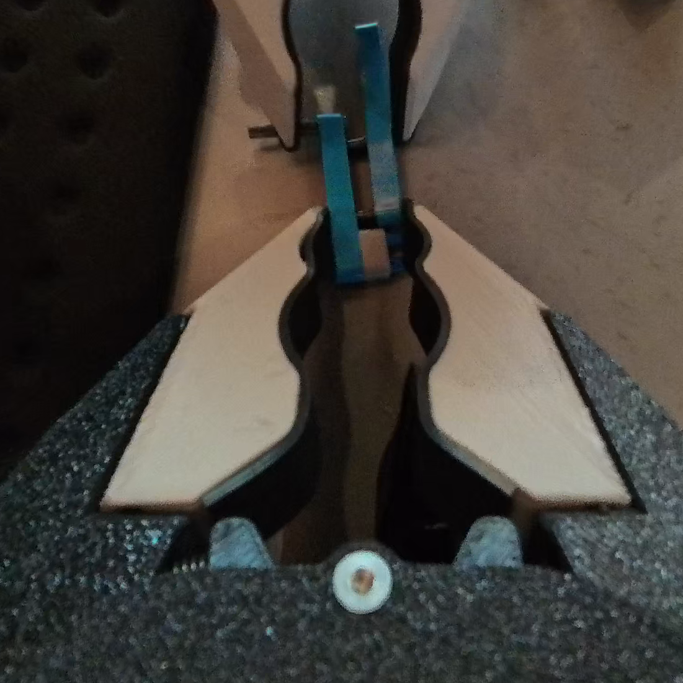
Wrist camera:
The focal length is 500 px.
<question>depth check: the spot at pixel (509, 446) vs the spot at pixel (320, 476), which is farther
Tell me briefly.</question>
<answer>Farther: the spot at pixel (320, 476)</answer>
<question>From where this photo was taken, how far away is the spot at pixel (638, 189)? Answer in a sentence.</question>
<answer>It's roughly 14.8 cm from the lens.</answer>
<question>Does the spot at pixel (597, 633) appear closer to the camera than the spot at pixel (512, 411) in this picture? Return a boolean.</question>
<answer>True</answer>
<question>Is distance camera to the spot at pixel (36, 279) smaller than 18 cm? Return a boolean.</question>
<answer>True</answer>
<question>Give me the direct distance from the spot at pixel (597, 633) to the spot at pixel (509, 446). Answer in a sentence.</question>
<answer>They're about 2.4 cm apart.</answer>
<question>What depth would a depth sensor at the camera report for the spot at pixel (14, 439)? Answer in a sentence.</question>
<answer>The spot at pixel (14, 439) sits about 13.4 cm away.</answer>
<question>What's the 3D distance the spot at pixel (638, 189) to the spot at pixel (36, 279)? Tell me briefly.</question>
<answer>approx 17.9 cm</answer>
